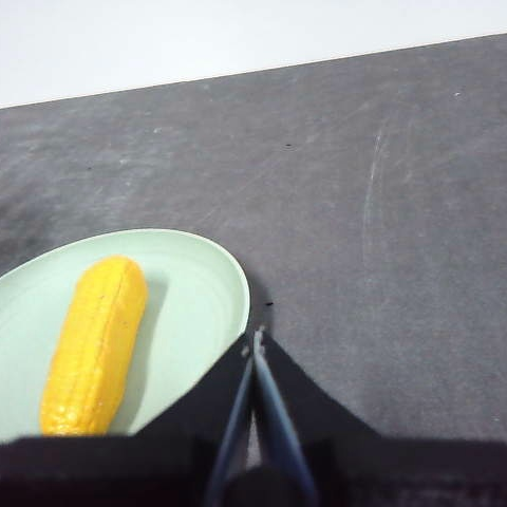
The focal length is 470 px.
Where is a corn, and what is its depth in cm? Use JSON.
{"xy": [85, 386], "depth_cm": 23.2}
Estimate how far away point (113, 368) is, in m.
0.251
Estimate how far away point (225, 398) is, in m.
0.091
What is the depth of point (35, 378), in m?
0.286
